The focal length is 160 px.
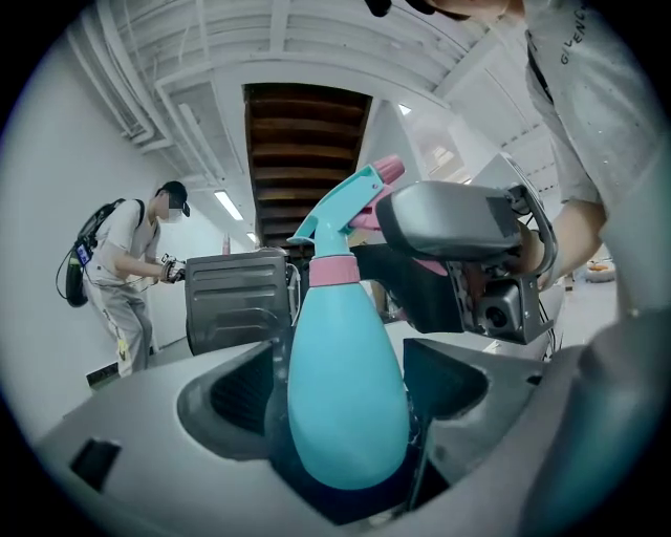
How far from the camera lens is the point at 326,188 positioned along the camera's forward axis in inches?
79.94

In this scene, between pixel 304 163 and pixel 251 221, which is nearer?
pixel 304 163

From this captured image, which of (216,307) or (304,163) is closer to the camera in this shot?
(216,307)

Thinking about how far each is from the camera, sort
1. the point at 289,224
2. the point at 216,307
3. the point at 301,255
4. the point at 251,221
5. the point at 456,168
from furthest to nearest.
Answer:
the point at 251,221
the point at 301,255
the point at 289,224
the point at 456,168
the point at 216,307

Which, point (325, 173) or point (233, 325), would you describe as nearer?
point (233, 325)

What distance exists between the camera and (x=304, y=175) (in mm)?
1717

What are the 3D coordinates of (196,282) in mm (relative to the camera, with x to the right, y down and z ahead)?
(-659, 74, 593)

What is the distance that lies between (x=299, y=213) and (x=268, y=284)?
1679mm

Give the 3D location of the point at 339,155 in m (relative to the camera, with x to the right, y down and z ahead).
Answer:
(0.015, -1.297, 1.624)

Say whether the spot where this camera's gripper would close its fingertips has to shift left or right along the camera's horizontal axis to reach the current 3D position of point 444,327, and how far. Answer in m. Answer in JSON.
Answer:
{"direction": "right", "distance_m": 0.081}

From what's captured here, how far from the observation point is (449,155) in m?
1.219

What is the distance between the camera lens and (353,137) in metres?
1.506

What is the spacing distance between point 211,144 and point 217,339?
2349 millimetres

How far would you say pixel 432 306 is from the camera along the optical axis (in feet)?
0.358

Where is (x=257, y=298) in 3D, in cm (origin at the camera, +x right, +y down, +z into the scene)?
(-36.2, 14.2, 66.0)

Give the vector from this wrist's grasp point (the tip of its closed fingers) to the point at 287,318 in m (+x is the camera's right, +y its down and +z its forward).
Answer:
(-0.235, 0.180, 0.570)

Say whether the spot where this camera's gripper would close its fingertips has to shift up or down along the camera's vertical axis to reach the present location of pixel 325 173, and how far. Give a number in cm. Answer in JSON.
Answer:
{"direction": "up", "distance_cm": 121.1}

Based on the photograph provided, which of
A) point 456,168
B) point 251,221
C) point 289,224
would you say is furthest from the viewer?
point 251,221

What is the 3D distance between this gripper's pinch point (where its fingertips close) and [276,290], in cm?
64.7

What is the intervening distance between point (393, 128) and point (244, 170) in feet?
6.599

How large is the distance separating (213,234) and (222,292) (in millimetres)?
3191

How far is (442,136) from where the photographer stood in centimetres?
115.5

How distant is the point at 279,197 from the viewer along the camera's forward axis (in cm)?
183.3

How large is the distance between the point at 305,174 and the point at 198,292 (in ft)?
5.533

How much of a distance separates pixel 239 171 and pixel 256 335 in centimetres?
240.2

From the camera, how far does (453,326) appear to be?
110 millimetres

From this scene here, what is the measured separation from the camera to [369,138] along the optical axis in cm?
159.6
